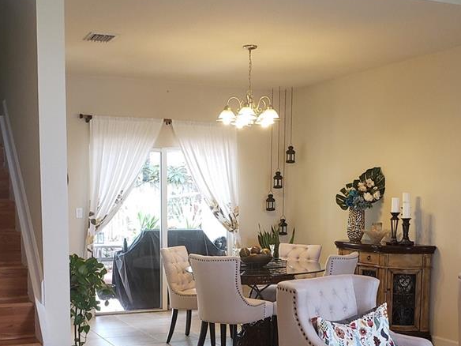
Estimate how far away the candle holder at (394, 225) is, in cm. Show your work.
Edges: (394, 212), (394, 243)
True span ≈ 31.6 cm
Apparent span = 243 − 212 = 31 px
Focal length ≈ 710 px
Distance from the camera = focal length × true span / apparent span = 710 × 31.6 / 31 = 723.7 cm
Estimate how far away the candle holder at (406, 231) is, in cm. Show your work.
Edges: (404, 217), (407, 245)
True span ≈ 27.8 cm
Apparent span = √((407 − 404)² + (245 − 217)²) = 28 px
Distance from the camera = focal length × true span / apparent span = 710 × 27.8 / 28 = 704.9 cm
